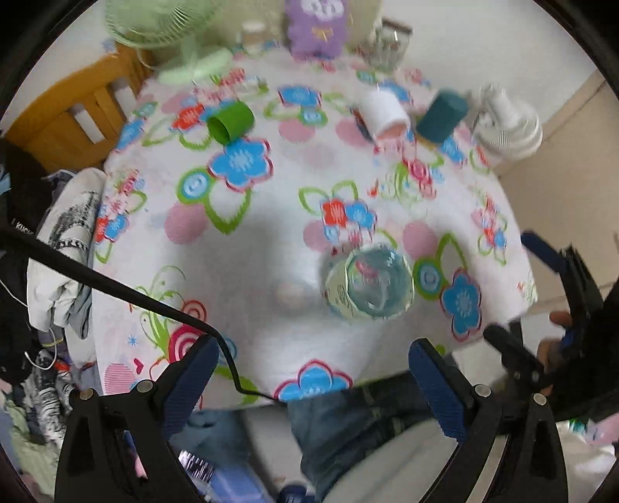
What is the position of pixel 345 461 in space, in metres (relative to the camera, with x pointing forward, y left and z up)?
(0.295, -0.055, -0.314)

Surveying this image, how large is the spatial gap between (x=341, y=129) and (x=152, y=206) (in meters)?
0.291

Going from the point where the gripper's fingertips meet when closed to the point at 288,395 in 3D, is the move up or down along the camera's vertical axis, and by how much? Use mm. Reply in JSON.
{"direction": "down", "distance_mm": 92}

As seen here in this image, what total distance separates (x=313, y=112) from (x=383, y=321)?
32.4cm

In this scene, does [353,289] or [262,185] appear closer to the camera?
[353,289]

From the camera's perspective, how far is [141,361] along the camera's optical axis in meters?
0.199

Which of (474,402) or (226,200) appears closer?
(474,402)

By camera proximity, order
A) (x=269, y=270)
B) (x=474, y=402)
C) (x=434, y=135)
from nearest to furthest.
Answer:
1. (x=474, y=402)
2. (x=269, y=270)
3. (x=434, y=135)

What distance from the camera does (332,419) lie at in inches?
13.67

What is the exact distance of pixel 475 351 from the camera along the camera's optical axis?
972 mm

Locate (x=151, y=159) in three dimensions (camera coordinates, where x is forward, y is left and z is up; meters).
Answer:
(0.261, 0.235, 0.162)

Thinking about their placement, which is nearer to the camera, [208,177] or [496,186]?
[208,177]

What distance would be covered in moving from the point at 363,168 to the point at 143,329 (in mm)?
342

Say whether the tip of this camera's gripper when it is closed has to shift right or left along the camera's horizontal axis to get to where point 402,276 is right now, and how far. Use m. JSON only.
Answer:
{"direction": "right", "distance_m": 0.079}

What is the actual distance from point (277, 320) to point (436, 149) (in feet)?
1.261

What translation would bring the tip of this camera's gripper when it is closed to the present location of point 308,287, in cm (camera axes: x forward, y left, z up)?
(11.9, 0.4, 1.6)

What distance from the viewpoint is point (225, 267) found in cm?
24.2

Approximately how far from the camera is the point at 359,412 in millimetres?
349

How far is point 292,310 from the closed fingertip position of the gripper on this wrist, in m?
0.112

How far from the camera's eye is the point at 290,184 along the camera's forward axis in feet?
0.911

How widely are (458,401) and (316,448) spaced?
0.384 metres

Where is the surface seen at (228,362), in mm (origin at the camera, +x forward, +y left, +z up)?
(214, 84, -92)

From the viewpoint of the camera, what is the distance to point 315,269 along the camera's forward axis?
0.838 ft

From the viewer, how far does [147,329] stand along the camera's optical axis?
21.0 centimetres

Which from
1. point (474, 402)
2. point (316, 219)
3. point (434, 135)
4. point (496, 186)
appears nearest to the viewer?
point (474, 402)

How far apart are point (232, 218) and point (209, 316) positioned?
0.113 m

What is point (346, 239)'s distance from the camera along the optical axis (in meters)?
0.269
